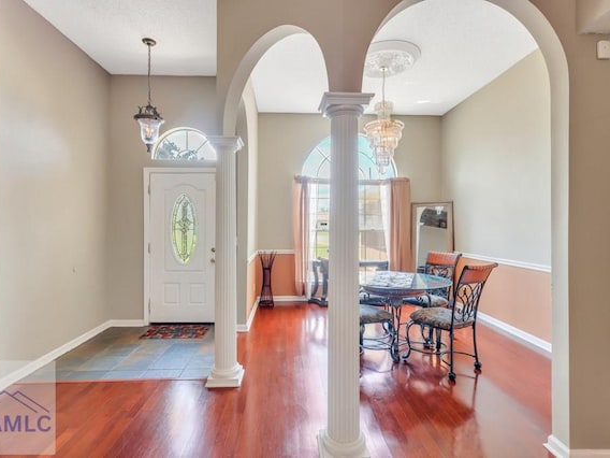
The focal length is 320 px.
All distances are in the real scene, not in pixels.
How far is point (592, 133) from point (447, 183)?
378 centimetres

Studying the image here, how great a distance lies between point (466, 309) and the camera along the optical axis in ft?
9.86

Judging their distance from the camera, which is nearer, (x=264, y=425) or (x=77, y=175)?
(x=264, y=425)

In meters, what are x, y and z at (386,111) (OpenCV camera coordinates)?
(0.95, -1.38, 3.71)

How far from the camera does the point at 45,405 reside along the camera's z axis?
2416 millimetres

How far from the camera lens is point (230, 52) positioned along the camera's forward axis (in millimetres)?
2449

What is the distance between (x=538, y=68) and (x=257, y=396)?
4.39 metres

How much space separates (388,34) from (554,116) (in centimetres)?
190

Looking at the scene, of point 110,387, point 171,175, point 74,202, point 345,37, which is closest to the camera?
point 345,37

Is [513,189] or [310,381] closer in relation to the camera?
[310,381]

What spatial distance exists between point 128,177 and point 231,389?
122 inches

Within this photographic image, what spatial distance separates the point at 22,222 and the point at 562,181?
166 inches

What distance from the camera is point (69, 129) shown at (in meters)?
3.43

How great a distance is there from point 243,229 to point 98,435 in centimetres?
259

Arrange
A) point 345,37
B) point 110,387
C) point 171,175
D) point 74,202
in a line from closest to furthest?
point 345,37 → point 110,387 → point 74,202 → point 171,175

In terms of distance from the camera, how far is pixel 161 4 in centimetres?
283

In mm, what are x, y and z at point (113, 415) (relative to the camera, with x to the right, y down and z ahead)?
(-1382, 1343, 2260)

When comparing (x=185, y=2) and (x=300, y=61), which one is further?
(x=300, y=61)

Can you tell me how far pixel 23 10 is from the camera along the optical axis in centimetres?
280

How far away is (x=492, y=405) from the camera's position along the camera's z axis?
2.42 meters

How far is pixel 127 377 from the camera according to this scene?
282 centimetres

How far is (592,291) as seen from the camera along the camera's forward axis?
190 centimetres

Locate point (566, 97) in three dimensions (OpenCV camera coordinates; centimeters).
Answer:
(156, -78, 190)
